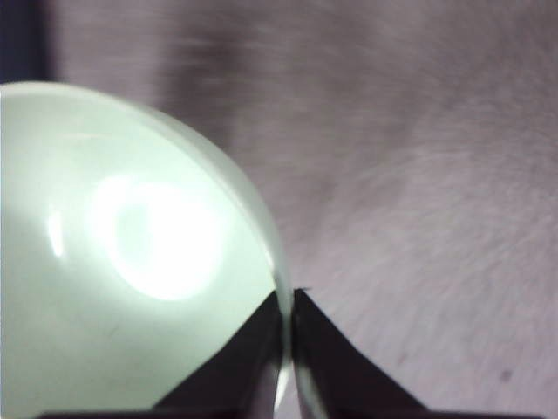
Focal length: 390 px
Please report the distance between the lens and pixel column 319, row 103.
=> Looking through the camera, pixel column 319, row 103 is about 19.8 cm away.
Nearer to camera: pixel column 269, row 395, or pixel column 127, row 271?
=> Of pixel column 269, row 395 and pixel column 127, row 271, the lower depth value goes to pixel column 269, row 395.
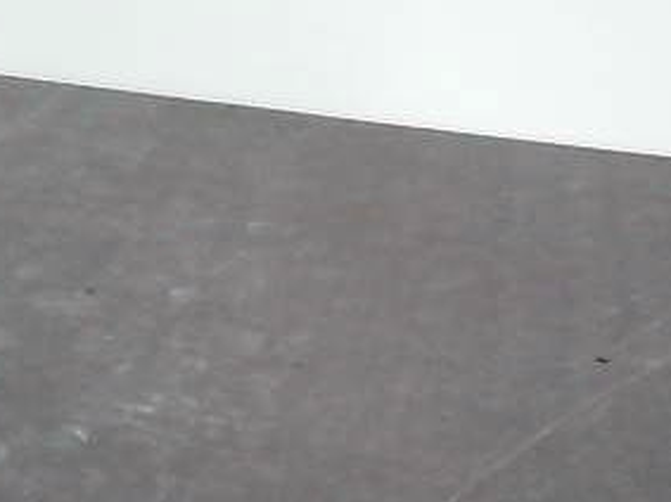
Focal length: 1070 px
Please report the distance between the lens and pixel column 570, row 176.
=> Looking through the camera, pixel column 570, row 176 is about 67.3 cm away.
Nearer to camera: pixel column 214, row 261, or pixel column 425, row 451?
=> Of pixel column 214, row 261 and pixel column 425, row 451, the lower depth value goes to pixel column 425, row 451.
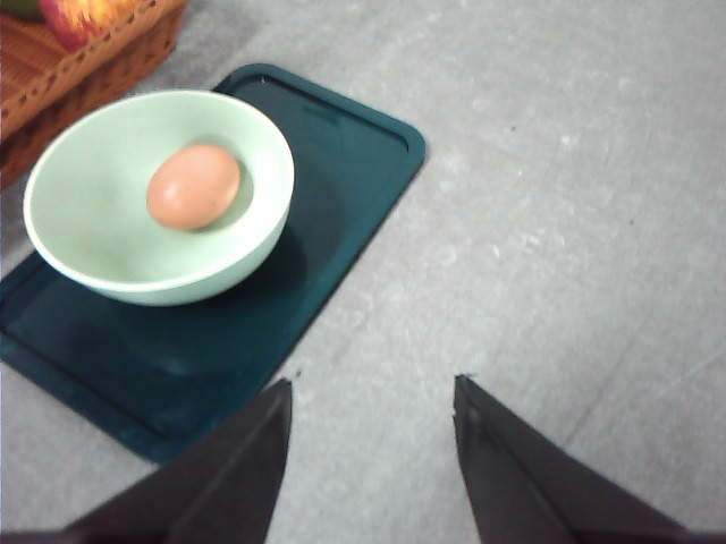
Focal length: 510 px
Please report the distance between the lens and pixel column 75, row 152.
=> Looking through the camera, pixel column 75, row 152 is about 28.5 cm away.
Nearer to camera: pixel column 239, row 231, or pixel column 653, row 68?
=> Of pixel column 239, row 231 and pixel column 653, row 68, the lower depth value goes to pixel column 239, row 231.
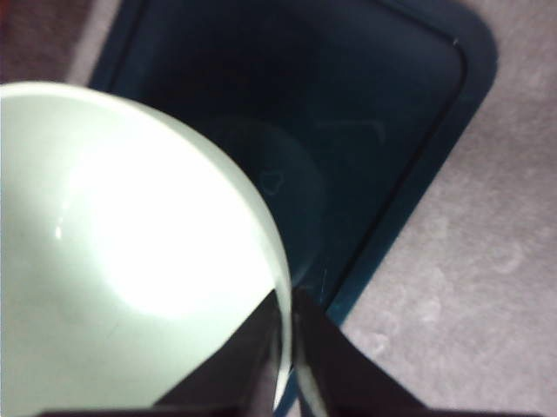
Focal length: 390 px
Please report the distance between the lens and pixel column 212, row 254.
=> Looking through the camera, pixel column 212, row 254 is about 15.9 cm away.
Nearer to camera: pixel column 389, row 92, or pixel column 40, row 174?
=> Of pixel column 389, row 92 and pixel column 40, row 174, the lower depth value goes to pixel column 40, row 174.
